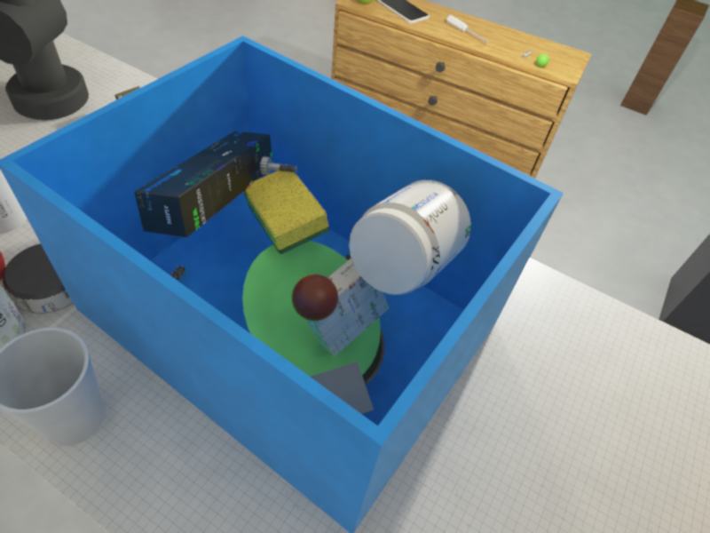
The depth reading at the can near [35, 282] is 60.6 cm.
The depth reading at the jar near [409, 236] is 44.8 cm.
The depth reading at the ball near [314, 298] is 46.2 cm.
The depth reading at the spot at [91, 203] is 55.6 cm.
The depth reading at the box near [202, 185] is 49.8 cm.
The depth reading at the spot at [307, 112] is 62.5 cm.
